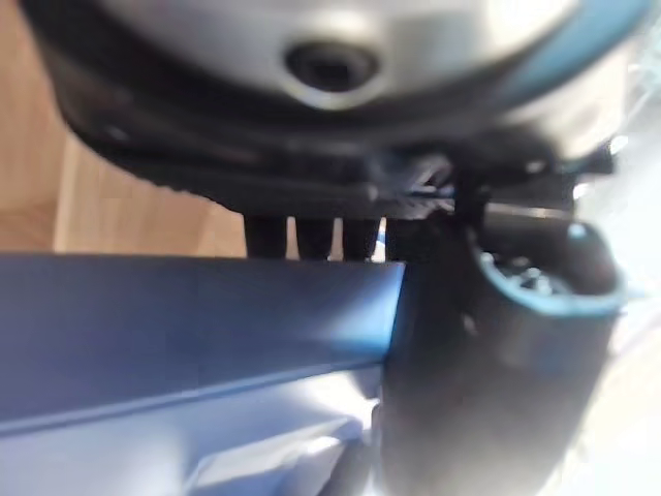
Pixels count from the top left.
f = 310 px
Who is nearer to the camera, point (x=123, y=340) or point (x=235, y=453)?
Point (x=123, y=340).
Distance of point (x=123, y=340) relative to point (x=408, y=151)?
It comes to 75 mm.
So how far away from us is point (x=408, y=151) in this picture?
It's 57 mm away.
depth of point (x=315, y=399)
Maybe 85 mm.
depth of point (x=240, y=287)
About 81 mm from the camera.
From this vantage point, how far off is point (x=272, y=349)?
Approximately 77 mm.
